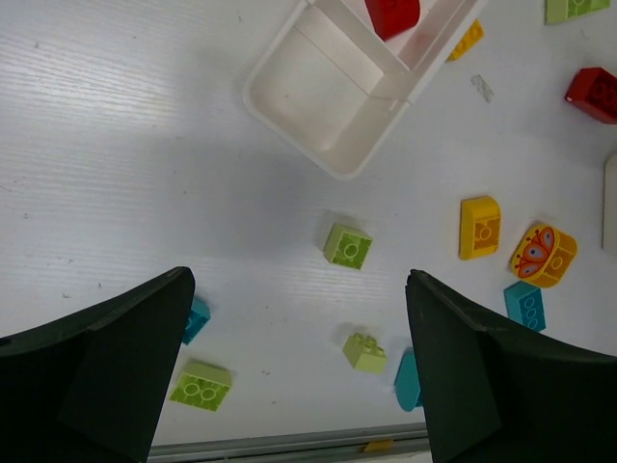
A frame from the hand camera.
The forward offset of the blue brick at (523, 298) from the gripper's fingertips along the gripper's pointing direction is 13.0cm.
